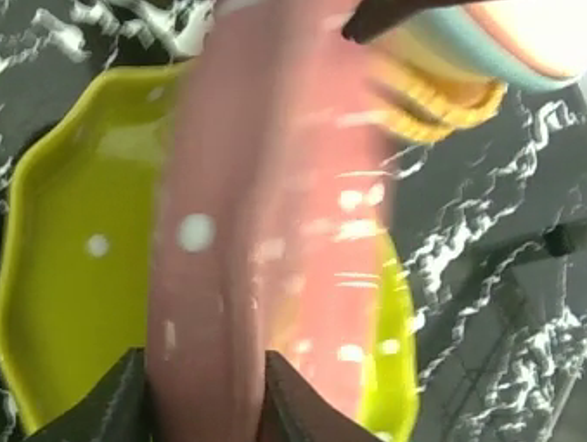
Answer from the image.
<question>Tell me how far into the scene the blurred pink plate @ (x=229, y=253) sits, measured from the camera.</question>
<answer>12.5 centimetres.</answer>
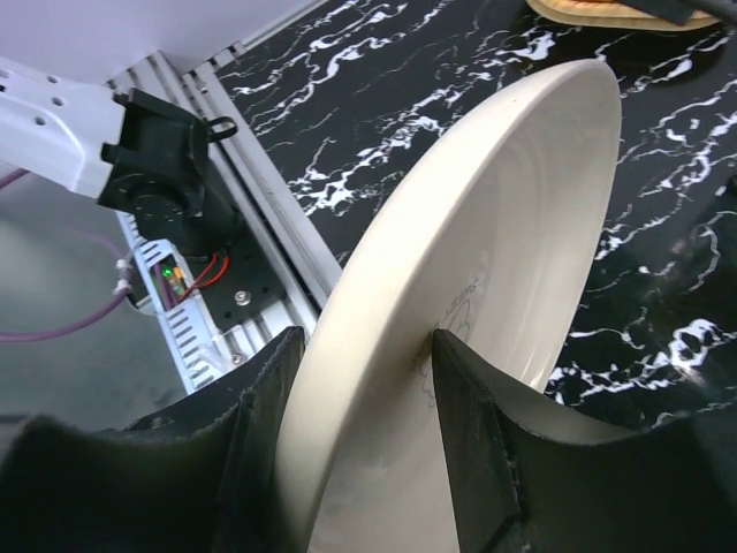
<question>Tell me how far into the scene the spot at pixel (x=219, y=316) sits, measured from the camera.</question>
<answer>40.5 centimetres.</answer>
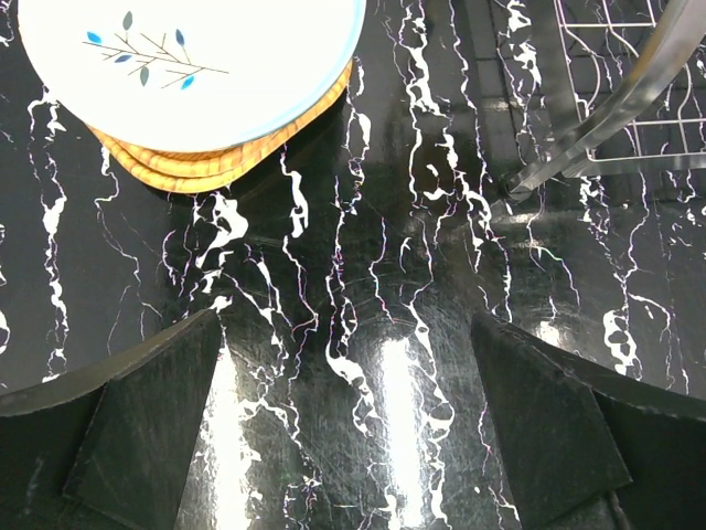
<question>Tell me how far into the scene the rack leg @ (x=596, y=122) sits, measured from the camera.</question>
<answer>23.8 centimetres.</answer>
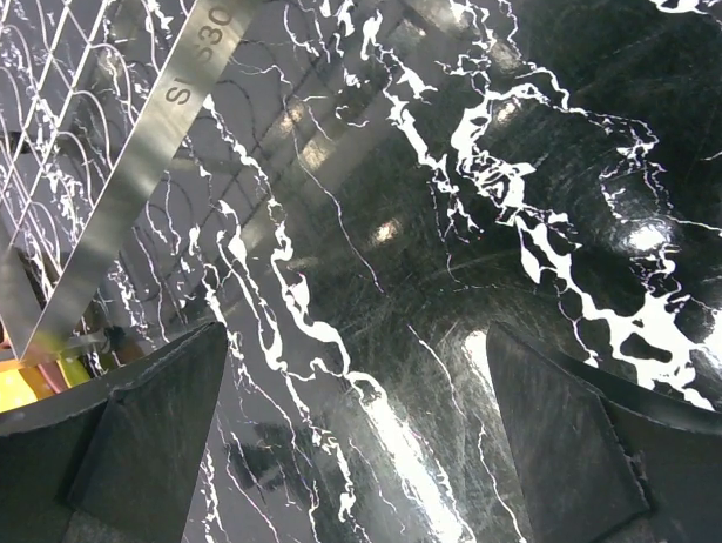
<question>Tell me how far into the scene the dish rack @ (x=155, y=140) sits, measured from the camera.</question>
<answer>24.5 centimetres.</answer>
